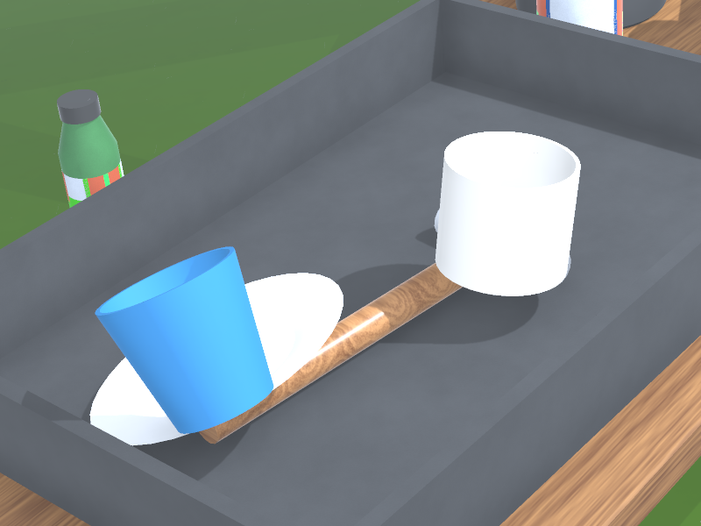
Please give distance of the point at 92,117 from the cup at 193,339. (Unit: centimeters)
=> 30.4
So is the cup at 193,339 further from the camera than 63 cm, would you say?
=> yes
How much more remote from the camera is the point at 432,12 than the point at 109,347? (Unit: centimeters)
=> 26.8
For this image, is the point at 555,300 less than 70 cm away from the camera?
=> no
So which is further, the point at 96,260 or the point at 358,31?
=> point at 358,31
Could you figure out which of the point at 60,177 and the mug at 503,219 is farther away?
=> point at 60,177
